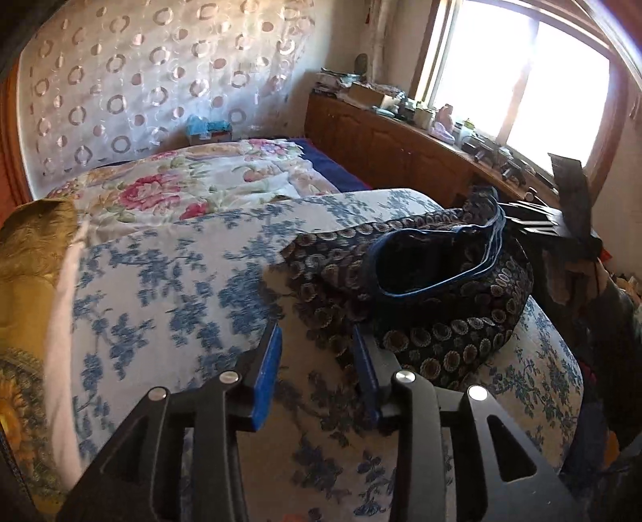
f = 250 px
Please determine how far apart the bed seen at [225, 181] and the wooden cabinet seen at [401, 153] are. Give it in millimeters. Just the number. 1037
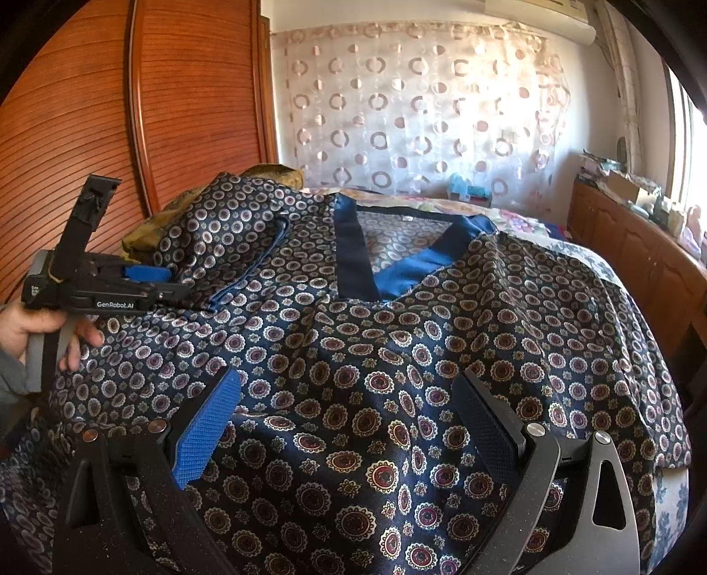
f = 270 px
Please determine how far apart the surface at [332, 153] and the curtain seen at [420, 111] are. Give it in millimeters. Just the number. 788
